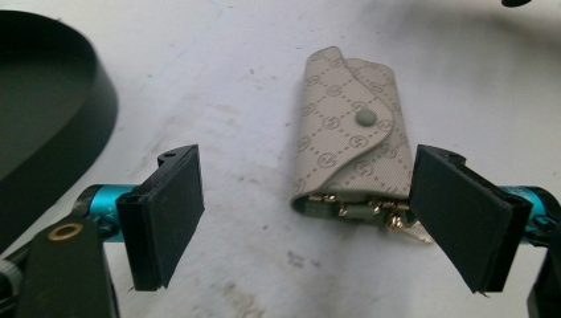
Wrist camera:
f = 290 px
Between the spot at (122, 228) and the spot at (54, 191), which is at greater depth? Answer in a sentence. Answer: The spot at (54, 191), it's more distant.
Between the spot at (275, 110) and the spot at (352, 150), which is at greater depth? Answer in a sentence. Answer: The spot at (275, 110), it's more distant.
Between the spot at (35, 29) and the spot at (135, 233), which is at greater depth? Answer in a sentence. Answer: The spot at (35, 29), it's more distant.
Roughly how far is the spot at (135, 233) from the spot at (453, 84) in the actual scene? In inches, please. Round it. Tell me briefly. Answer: Roughly 9 in.
